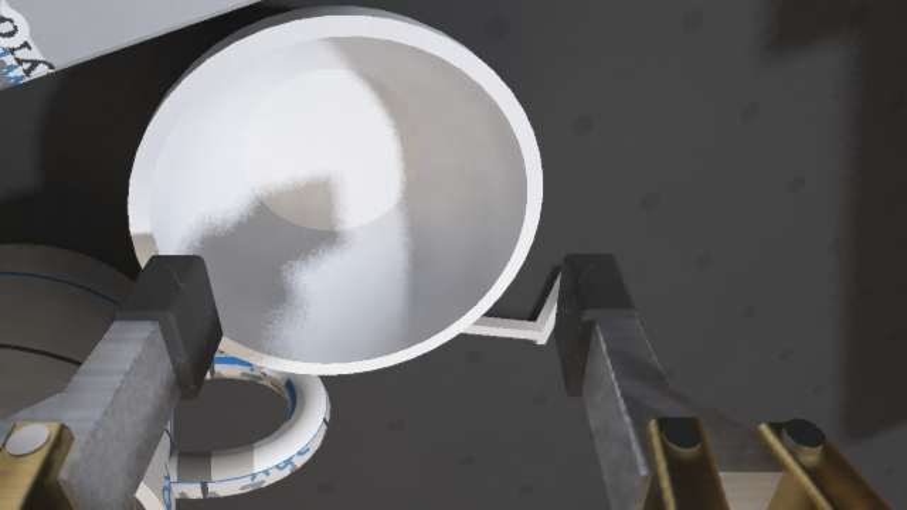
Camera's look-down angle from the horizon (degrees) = 53
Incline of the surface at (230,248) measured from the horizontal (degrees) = 57
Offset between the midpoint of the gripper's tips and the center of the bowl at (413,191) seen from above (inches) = 0.2
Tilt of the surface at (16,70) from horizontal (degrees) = 1
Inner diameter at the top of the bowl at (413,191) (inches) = 3.0
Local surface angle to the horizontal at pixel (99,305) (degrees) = 82
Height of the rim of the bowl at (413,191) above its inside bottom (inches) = 1.3
